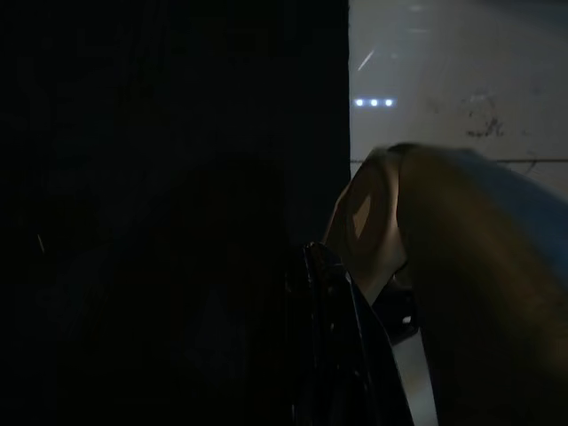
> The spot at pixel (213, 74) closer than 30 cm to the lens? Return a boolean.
False
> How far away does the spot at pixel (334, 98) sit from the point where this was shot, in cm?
47.3 cm.
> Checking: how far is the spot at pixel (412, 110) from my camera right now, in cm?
49.5 cm.
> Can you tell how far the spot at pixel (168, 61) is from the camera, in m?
0.436 m.
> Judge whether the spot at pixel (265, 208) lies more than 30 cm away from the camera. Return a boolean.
True
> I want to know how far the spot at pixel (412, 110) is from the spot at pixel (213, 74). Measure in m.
0.273 m.
